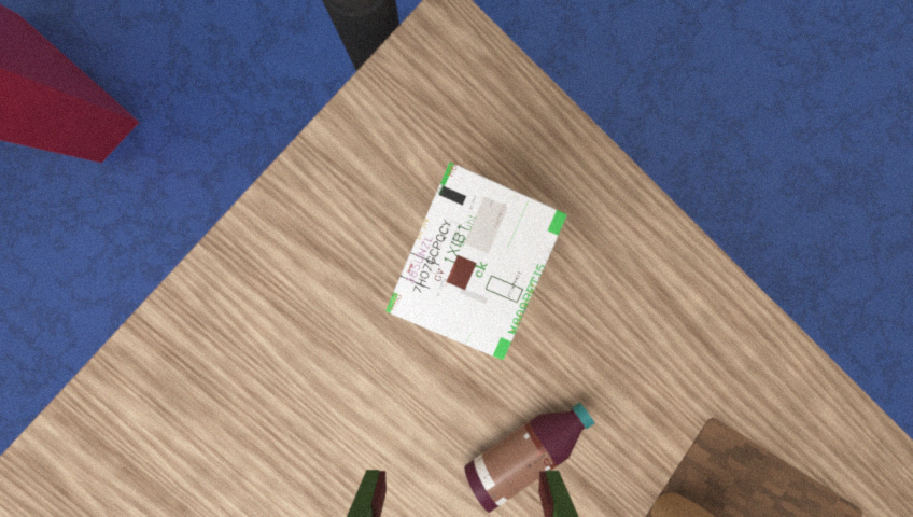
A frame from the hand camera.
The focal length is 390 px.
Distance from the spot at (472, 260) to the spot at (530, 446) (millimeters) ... 300
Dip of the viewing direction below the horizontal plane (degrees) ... 86
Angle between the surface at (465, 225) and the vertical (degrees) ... 90
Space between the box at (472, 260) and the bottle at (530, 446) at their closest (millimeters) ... 156
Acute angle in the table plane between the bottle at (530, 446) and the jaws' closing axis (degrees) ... 34
